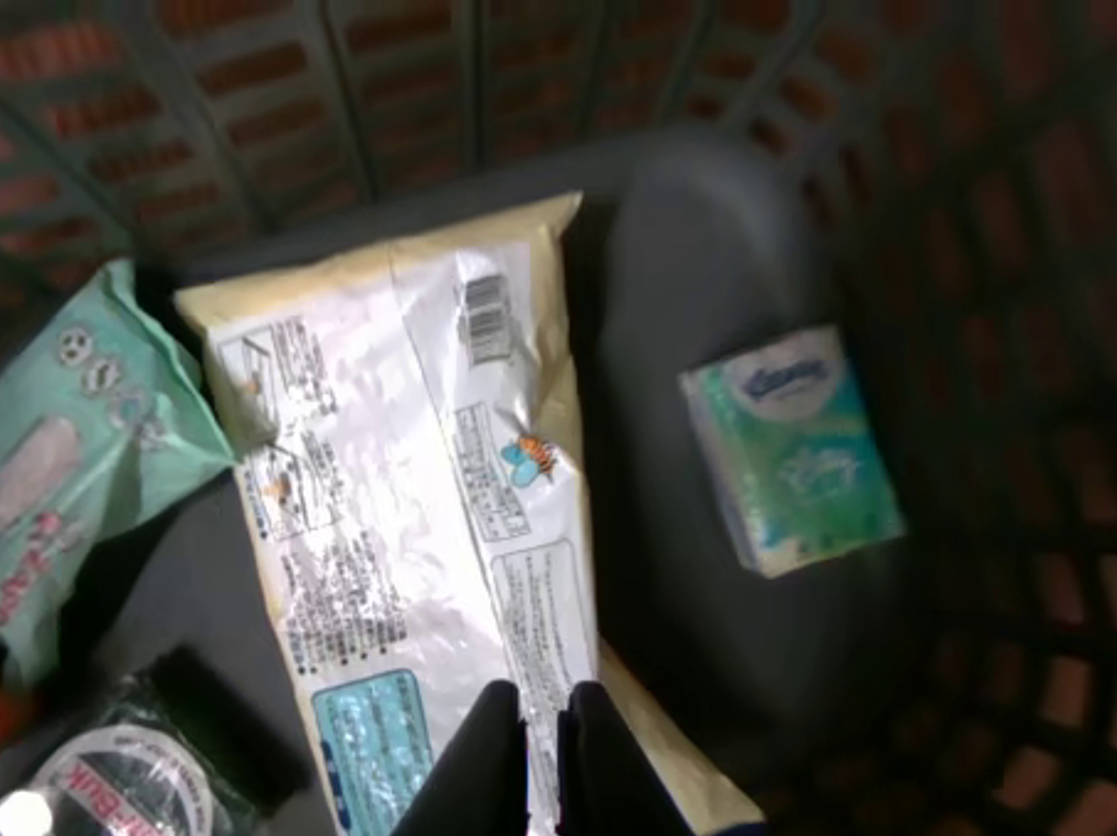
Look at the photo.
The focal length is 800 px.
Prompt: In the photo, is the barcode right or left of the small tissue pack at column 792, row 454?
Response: left

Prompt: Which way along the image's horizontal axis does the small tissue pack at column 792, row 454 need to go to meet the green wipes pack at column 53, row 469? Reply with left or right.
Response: left

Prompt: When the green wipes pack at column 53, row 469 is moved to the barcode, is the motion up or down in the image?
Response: up

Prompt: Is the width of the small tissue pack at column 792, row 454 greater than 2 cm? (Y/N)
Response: Y.

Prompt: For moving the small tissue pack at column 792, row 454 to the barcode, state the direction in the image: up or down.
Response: up

